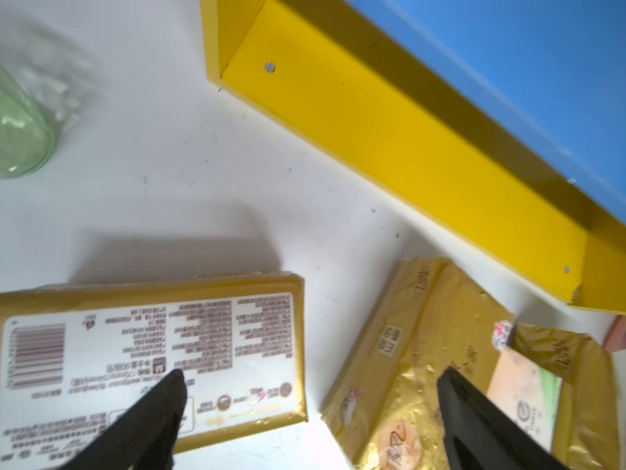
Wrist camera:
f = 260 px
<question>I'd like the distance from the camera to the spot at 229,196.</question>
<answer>23.0cm.</answer>
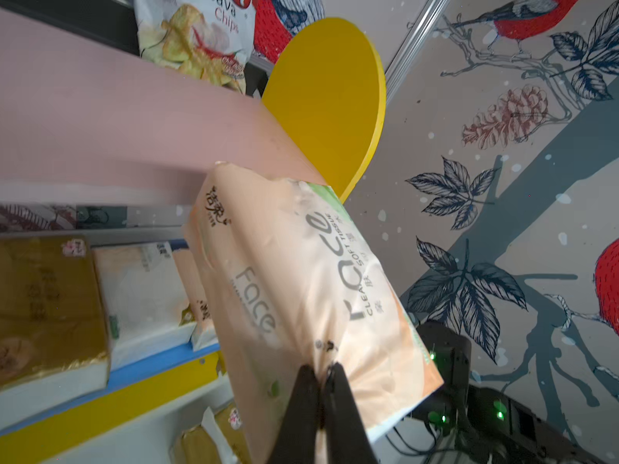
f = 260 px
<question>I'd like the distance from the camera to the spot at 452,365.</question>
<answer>31.5cm.</answer>
